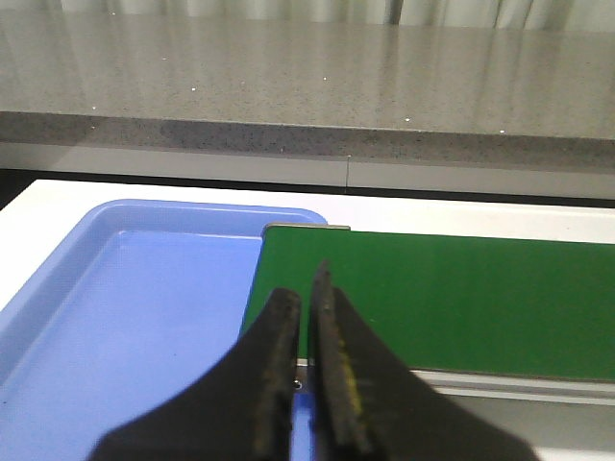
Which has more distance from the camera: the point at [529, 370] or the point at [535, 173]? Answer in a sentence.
Comparing the point at [529, 370] and the point at [535, 173], the more distant object is the point at [535, 173].
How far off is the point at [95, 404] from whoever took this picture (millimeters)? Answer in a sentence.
The point at [95, 404] is at a depth of 349 millimeters.
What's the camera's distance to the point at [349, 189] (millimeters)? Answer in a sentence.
In camera coordinates, the point at [349, 189] has a depth of 624 millimeters.
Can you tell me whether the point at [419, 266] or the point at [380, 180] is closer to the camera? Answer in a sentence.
For the point at [419, 266] versus the point at [380, 180], closer to the camera is the point at [419, 266].
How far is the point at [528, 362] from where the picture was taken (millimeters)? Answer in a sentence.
From the viewpoint of this photo, the point at [528, 362] is 307 millimeters away.
